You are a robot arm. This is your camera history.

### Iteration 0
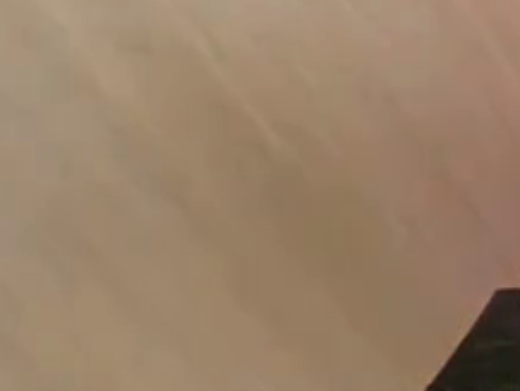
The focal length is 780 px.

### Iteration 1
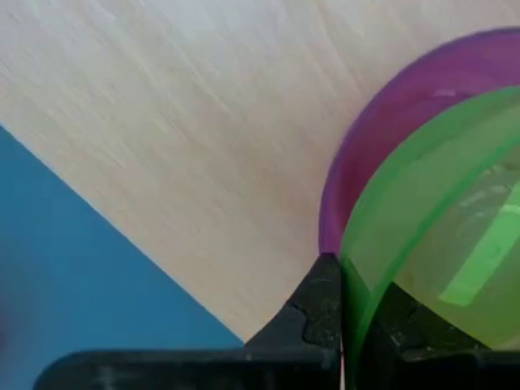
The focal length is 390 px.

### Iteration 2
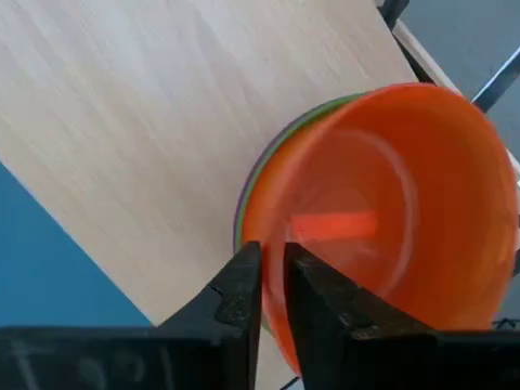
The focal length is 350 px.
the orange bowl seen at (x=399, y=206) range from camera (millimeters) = 177
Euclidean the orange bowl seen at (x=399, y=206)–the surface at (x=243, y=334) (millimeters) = 139
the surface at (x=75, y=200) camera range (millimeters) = 175
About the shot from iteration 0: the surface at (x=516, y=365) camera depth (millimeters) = 76
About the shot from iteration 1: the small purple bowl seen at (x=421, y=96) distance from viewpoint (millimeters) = 156
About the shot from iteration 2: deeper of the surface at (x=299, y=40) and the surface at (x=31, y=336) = surface at (x=299, y=40)
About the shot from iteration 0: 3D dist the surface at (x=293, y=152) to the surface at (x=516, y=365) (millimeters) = 67
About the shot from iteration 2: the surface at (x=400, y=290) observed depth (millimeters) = 177
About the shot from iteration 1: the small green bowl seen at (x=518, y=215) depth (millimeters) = 123
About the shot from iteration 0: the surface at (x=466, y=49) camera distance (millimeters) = 132
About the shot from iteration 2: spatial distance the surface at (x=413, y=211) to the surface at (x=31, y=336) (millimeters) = 175
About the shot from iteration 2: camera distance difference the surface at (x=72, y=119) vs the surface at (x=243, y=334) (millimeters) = 109
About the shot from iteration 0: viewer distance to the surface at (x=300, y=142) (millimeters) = 135
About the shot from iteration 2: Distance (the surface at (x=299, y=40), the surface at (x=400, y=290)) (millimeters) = 137
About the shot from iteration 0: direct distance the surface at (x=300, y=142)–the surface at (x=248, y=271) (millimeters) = 24
